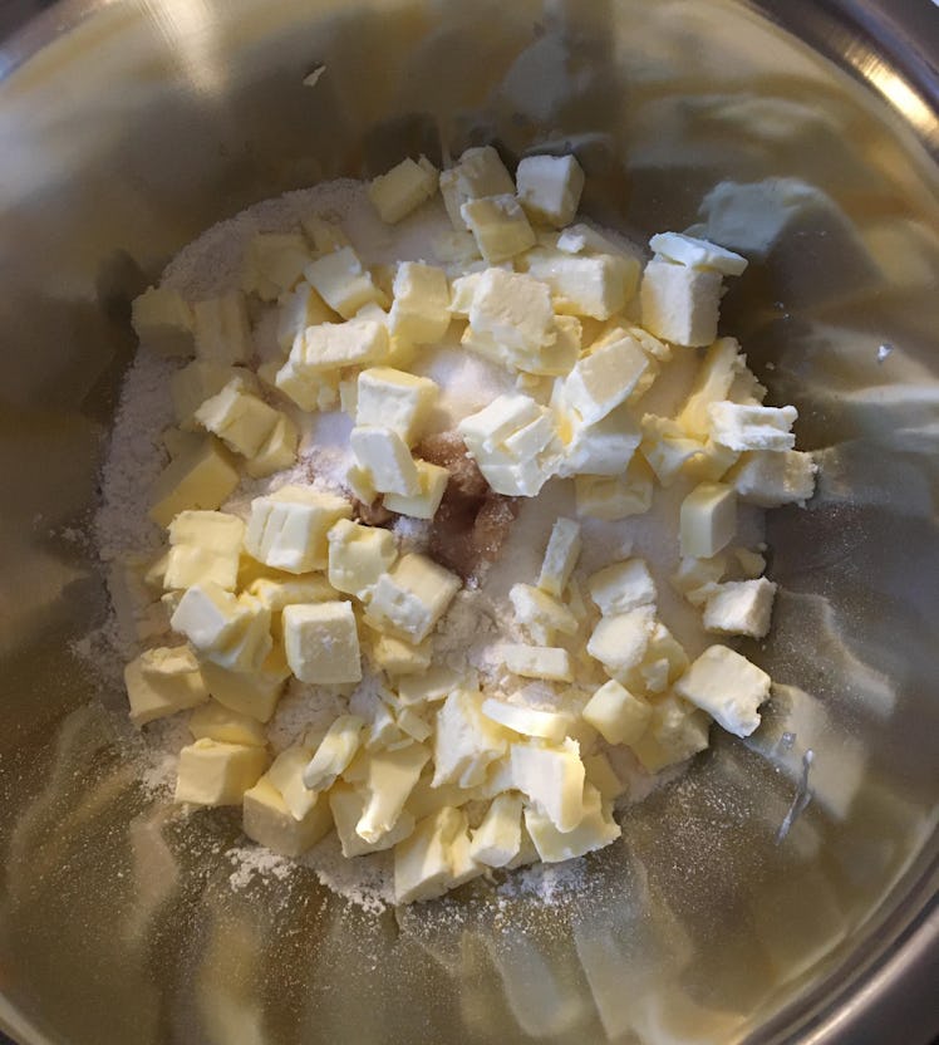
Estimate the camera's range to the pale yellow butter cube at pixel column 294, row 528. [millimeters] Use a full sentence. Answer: The distance between the lens and the pale yellow butter cube at pixel column 294, row 528 is 330mm.
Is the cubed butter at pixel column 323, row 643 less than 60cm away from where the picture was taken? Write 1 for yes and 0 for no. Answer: 1
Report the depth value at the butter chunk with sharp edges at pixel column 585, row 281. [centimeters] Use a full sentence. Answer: The distance between the lens and the butter chunk with sharp edges at pixel column 585, row 281 is 34.0cm.
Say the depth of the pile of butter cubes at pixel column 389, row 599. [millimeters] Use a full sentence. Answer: The distance from the camera to the pile of butter cubes at pixel column 389, row 599 is 328mm.
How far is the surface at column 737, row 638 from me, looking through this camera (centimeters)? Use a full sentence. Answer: The distance between the lens and the surface at column 737, row 638 is 34.9cm.
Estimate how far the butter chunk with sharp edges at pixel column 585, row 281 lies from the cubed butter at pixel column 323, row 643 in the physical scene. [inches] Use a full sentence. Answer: The distance separating the cubed butter at pixel column 323, row 643 and the butter chunk with sharp edges at pixel column 585, row 281 is roughly 3.9in.
